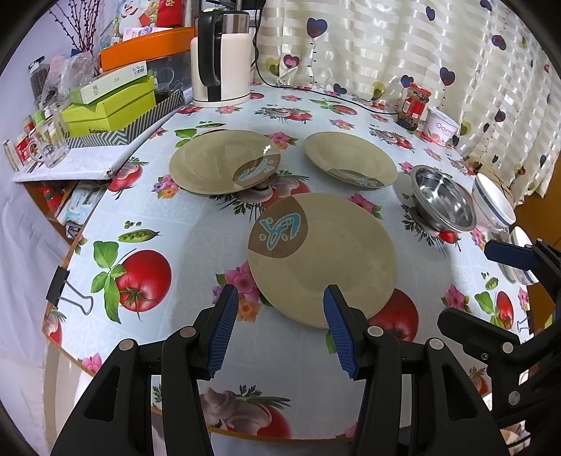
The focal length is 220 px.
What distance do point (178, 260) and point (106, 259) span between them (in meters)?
0.096

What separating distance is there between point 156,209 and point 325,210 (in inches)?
7.81

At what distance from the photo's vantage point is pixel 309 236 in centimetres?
21.9

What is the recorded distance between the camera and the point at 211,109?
0.399 m

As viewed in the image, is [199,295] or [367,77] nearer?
[199,295]

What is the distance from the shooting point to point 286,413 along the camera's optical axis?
125mm

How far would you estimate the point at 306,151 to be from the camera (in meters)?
0.287

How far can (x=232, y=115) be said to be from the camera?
38.2 cm

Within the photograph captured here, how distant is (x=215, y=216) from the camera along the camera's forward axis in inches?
9.03

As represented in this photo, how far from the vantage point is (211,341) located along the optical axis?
74 mm

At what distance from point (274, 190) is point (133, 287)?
0.193 meters

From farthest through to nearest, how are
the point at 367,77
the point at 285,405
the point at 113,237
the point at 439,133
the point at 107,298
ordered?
the point at 367,77, the point at 439,133, the point at 113,237, the point at 107,298, the point at 285,405

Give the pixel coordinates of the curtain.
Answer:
(421, 53)

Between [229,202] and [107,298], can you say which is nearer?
[107,298]

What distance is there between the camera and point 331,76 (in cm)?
50.3

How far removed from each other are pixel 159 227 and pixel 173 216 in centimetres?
2.0

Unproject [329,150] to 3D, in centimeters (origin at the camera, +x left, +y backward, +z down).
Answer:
(-7.8, -31.3, -13.3)

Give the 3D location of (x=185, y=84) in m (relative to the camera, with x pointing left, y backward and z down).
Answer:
(0.287, -0.499, -0.464)
